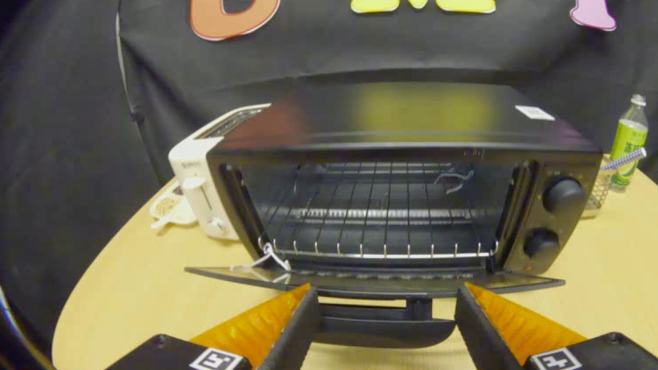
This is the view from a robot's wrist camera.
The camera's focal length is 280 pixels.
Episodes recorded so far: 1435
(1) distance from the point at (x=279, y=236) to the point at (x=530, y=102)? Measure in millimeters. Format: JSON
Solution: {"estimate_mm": 349}
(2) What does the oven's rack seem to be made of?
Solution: Metal wire
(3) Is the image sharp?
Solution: No, it looks somewhat soft and grainy.
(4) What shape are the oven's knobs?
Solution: Round
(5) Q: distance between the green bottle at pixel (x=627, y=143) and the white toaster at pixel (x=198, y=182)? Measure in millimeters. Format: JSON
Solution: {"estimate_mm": 693}
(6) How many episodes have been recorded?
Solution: 1435 episodes
